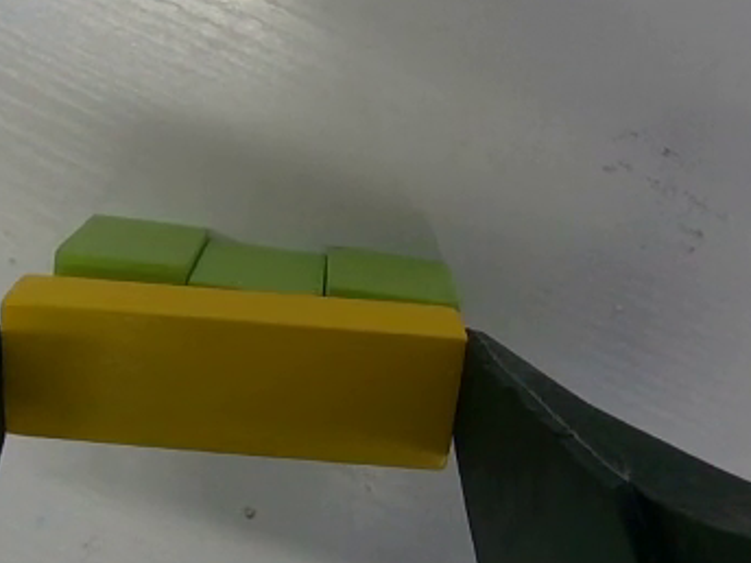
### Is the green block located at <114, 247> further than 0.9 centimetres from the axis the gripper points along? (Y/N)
Y

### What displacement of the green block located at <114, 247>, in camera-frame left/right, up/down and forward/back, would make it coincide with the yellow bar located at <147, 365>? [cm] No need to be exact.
right 1 centimetre, down 2 centimetres and back 2 centimetres

